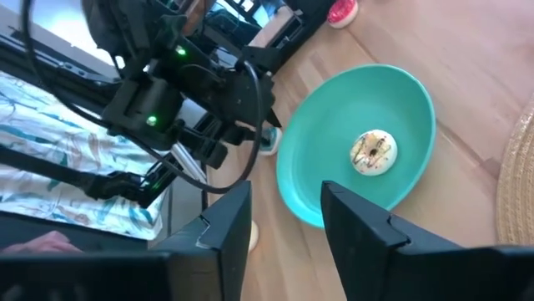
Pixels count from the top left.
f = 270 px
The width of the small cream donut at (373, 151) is 4.5 cm.
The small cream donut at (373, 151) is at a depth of 27.4 cm.
